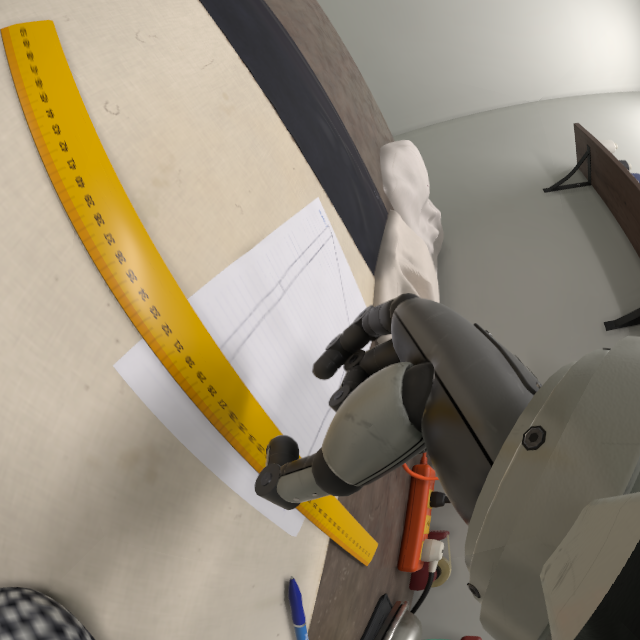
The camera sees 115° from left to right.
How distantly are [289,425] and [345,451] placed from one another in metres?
0.14

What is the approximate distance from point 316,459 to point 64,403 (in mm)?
98

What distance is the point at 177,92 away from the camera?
155 millimetres

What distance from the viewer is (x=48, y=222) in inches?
3.65

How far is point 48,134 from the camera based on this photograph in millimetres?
86

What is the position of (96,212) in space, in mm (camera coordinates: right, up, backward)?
(-97, 47, -110)

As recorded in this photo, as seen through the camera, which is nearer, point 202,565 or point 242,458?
point 202,565

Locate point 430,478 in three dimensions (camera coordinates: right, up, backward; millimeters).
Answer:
(161, -231, -409)

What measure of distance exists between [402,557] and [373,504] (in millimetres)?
150

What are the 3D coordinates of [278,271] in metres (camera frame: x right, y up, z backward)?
(-0.029, 0.034, -0.224)

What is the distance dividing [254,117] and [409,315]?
223 mm

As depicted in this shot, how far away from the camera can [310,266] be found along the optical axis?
0.27 metres

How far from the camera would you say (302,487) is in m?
0.09

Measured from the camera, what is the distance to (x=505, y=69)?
1.12m

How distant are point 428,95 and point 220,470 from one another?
1.92 m

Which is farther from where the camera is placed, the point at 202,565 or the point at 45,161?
the point at 202,565

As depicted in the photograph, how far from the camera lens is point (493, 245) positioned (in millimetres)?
828

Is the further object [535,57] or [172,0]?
[535,57]

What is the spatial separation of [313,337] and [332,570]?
0.21m

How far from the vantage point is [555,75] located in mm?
1024

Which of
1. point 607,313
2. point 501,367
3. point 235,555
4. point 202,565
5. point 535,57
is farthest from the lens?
point 535,57

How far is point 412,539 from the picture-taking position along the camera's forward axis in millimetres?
370

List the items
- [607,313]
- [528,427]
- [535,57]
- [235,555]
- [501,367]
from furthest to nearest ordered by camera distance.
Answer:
[535,57] → [607,313] → [235,555] → [501,367] → [528,427]
